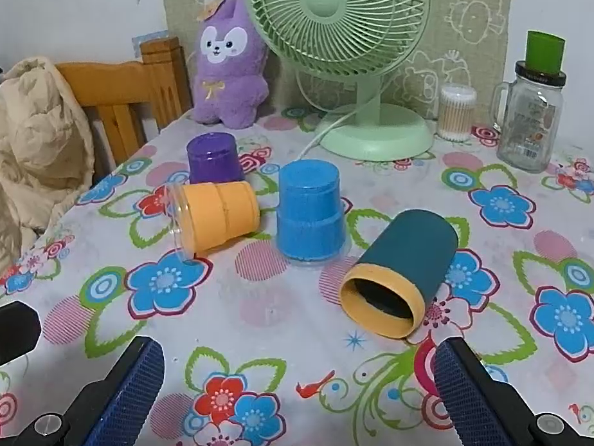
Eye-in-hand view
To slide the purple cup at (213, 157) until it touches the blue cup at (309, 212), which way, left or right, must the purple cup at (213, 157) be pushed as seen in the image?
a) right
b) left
a

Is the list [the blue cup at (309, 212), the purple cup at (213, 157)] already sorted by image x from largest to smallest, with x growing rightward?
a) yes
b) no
a

